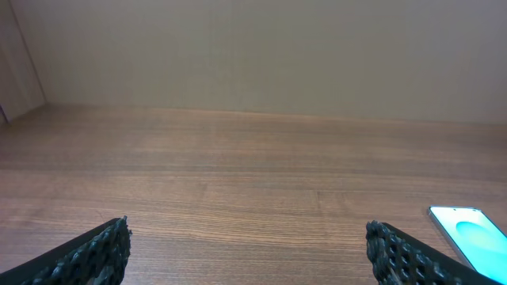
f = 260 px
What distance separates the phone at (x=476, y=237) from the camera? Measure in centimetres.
It's about 30.7 centimetres away.
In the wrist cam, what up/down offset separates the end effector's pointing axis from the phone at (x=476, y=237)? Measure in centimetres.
16.5 centimetres down in the wrist view.
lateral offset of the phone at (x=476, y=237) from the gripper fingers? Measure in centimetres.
Best guess: 26.9 centimetres to the right.
